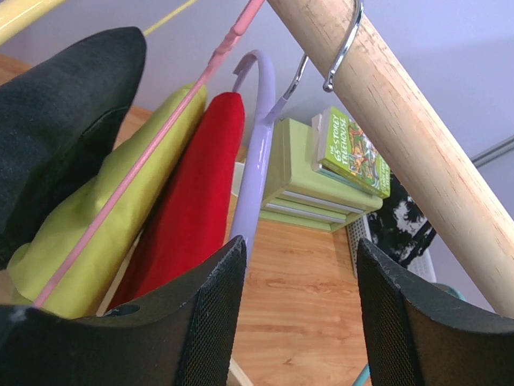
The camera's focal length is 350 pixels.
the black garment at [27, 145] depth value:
212 mm
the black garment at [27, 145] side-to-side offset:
169 mm to the left
